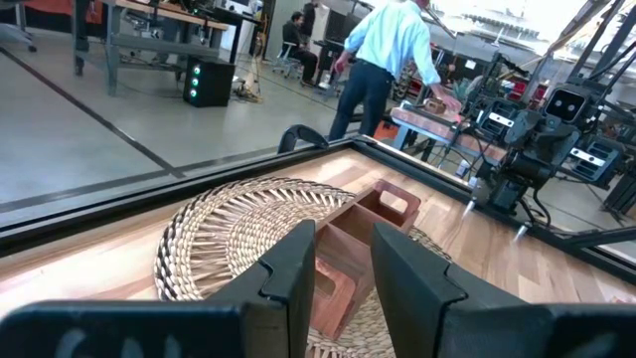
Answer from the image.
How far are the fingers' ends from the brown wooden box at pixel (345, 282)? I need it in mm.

178

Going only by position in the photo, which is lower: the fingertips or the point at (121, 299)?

the point at (121, 299)

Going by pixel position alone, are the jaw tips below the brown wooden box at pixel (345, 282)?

no

